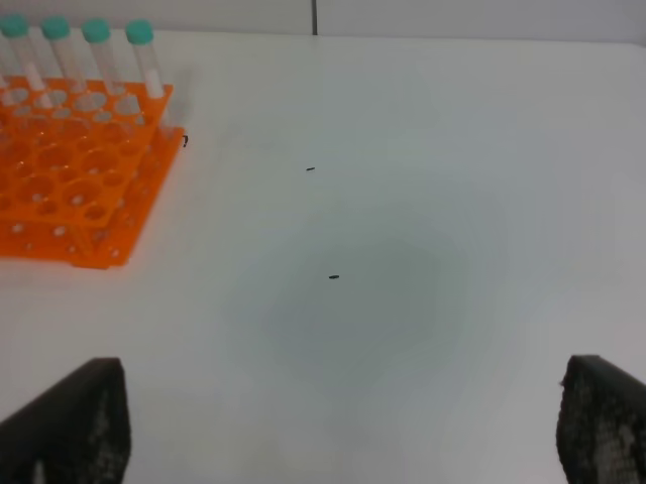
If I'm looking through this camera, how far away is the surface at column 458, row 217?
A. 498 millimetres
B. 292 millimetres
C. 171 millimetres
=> A
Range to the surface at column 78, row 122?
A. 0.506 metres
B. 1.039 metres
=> A
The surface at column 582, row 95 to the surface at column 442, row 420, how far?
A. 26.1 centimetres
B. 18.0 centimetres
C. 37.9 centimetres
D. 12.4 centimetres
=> C
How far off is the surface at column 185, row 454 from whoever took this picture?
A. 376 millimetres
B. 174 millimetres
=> A
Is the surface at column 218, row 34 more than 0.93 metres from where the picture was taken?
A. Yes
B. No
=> B
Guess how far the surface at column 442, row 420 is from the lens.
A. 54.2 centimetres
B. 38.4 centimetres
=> B
